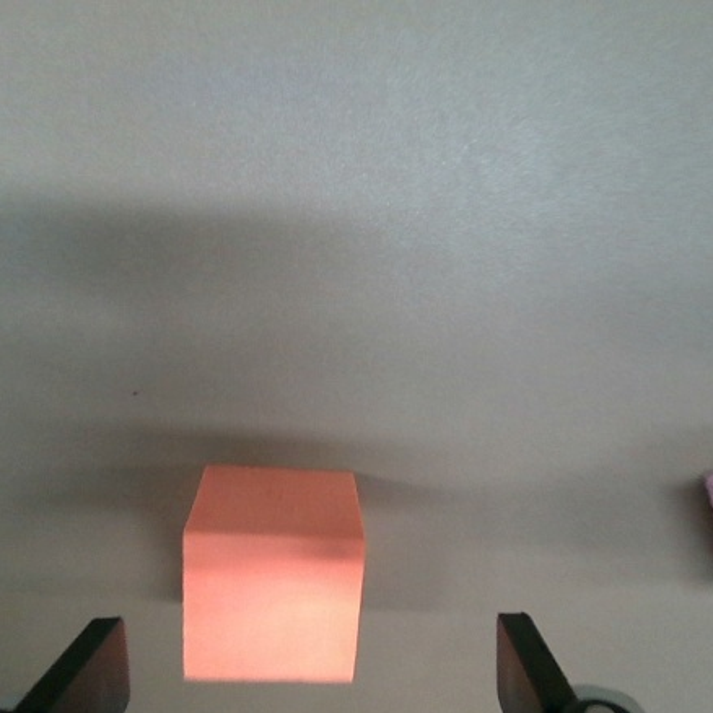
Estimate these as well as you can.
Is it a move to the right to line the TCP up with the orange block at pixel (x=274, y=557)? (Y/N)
N

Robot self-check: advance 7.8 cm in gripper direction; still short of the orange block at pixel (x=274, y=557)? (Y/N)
N

